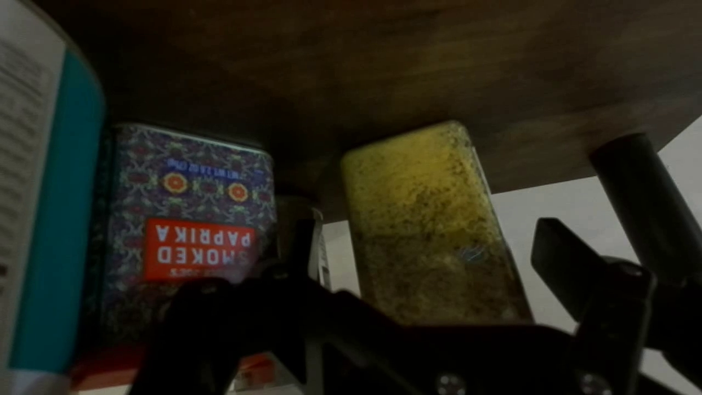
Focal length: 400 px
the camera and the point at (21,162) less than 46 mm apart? no
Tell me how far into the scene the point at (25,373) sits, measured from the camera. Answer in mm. 76
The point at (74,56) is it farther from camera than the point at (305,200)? no
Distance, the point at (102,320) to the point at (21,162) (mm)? 54
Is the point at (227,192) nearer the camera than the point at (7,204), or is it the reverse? point at (7,204)
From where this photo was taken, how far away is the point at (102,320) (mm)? 115
